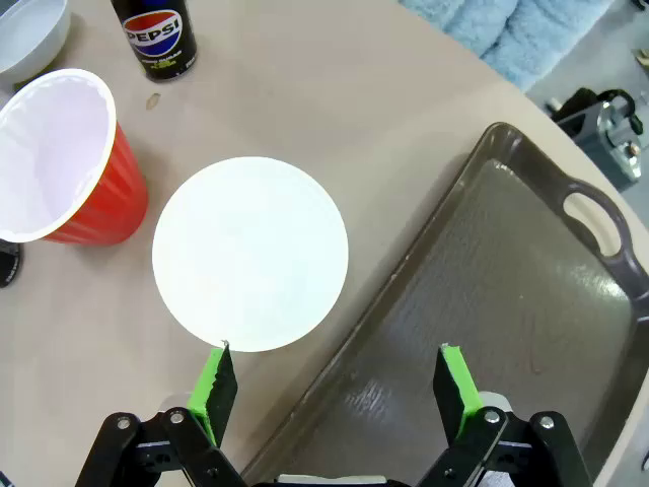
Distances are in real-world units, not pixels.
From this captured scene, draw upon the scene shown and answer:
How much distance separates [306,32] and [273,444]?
0.329 meters

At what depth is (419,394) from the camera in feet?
0.807

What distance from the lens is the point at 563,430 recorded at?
0.075m

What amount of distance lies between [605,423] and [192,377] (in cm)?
37.4

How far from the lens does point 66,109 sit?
15.7 cm

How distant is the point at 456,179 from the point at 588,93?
117.9cm

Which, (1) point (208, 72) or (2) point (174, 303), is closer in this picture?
(2) point (174, 303)

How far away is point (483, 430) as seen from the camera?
0.081m

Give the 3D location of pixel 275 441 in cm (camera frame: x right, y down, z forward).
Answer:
(-3.1, 12.0, 20.8)

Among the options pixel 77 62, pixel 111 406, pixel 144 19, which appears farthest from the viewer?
pixel 77 62

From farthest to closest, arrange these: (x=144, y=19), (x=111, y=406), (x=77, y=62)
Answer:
(x=77, y=62), (x=111, y=406), (x=144, y=19)

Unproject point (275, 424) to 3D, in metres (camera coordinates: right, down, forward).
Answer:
(-0.035, 0.121, 0.234)

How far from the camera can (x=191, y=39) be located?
0.244m

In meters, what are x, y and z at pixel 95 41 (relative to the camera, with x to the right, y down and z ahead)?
(-0.225, -0.205, 0.268)

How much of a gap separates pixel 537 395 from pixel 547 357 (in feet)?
0.107

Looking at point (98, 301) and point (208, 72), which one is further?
point (208, 72)

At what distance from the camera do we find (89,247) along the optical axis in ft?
0.784

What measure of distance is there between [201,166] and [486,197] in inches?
8.87

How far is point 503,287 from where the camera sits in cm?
26.7

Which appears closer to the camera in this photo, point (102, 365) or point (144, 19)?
point (144, 19)

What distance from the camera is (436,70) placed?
30.0 centimetres

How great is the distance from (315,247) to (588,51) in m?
1.847

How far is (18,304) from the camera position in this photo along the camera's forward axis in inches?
8.74
